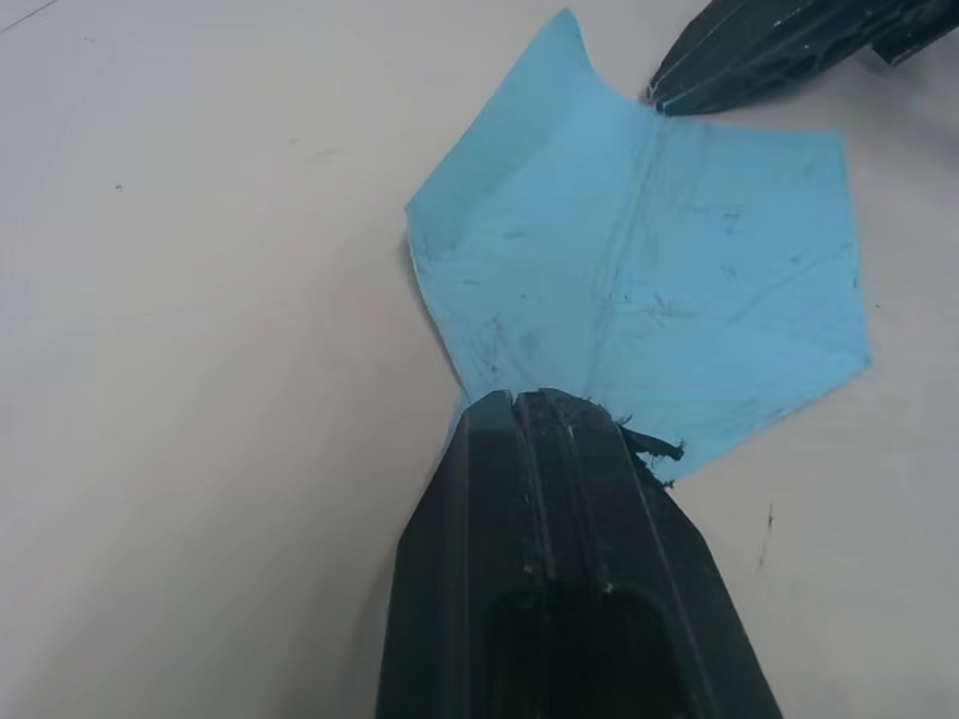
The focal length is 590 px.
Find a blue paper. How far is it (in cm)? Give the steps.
Position in the image: (627, 258)
Edge pixels: (438, 168), (863, 366)
Apparent size = sqrt((863 - 438)^2 + (366 - 168)^2) = 469 px
Physical size ≈ 8.9 cm
Distance from the camera = focal length * physical size / apparent size = 590 * 8.9 / 469 = 11.2 cm
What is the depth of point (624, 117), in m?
0.138
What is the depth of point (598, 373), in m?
0.105
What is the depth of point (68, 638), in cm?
7.6
